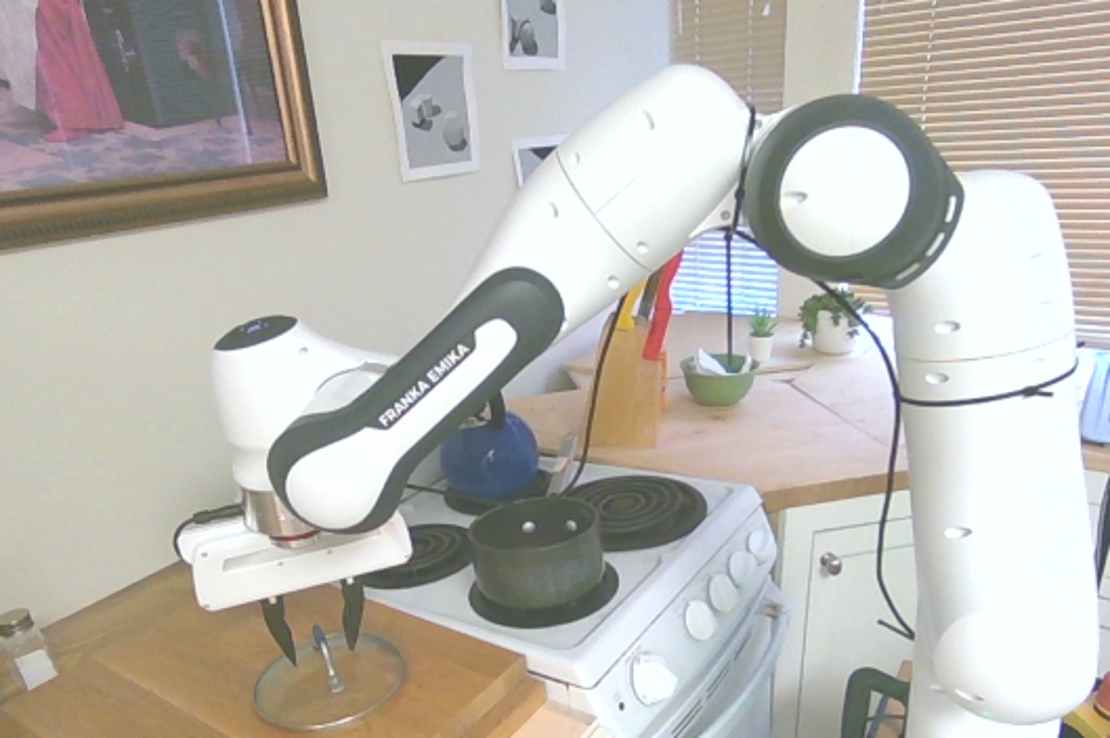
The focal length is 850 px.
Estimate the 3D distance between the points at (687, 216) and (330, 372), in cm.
30.5
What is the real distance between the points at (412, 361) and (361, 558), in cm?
28.9
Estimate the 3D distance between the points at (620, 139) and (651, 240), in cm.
6.7
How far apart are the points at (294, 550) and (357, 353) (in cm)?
20.2
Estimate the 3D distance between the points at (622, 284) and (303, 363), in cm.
26.3
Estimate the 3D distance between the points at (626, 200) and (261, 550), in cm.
44.8
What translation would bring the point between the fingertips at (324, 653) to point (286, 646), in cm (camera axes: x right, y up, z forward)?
-2.9, 1.3, -3.3
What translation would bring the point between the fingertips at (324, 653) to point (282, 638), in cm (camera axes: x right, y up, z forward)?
-3.1, 2.2, -4.0
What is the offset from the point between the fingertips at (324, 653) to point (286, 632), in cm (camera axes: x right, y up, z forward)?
-2.6, 2.9, -4.2
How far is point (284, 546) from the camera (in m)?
0.772
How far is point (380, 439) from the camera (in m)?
0.594
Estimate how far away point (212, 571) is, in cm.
75.5
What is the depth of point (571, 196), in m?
0.560
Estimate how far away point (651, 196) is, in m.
0.546
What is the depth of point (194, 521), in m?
0.740
